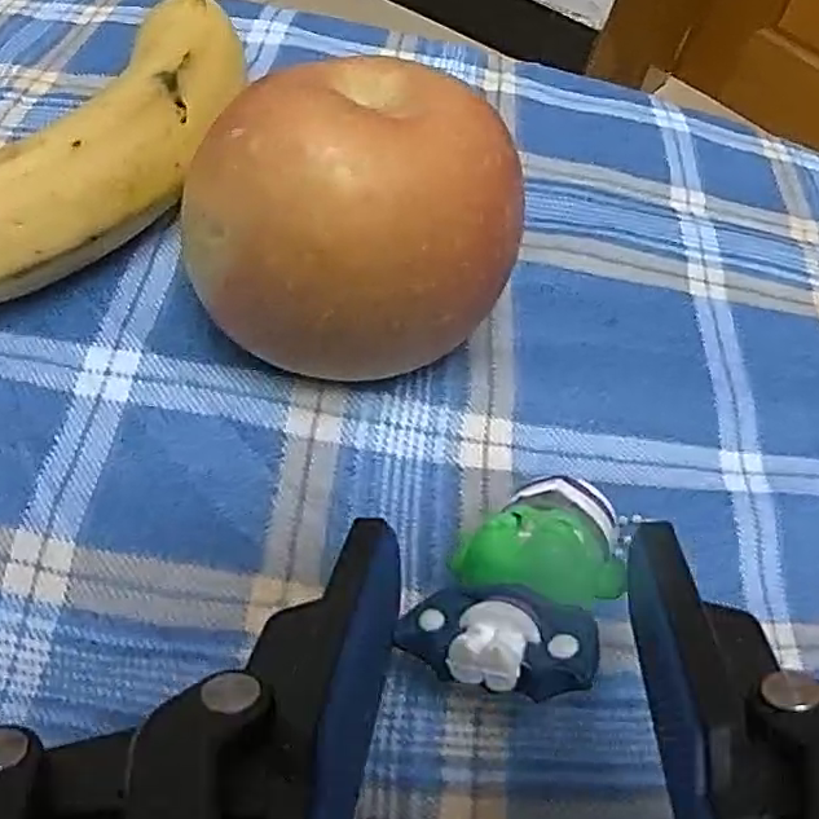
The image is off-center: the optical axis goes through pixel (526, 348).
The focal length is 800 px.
**Estimate where the banana is relative to the camera in 3D, returning x, y, z in millimetres with axes x right, y down, z forward.**
-108, -25, 141

**Determine the 3D coordinates of the small green toy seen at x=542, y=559 in the camera frame, defined as x right, y down, z forward, and express them in millimetres.**
3, 33, 117

**What is the position of the apple expressed in the camera frame? Axes: x right, y down, z forward. Answer in millimetres.**
-29, -25, 134

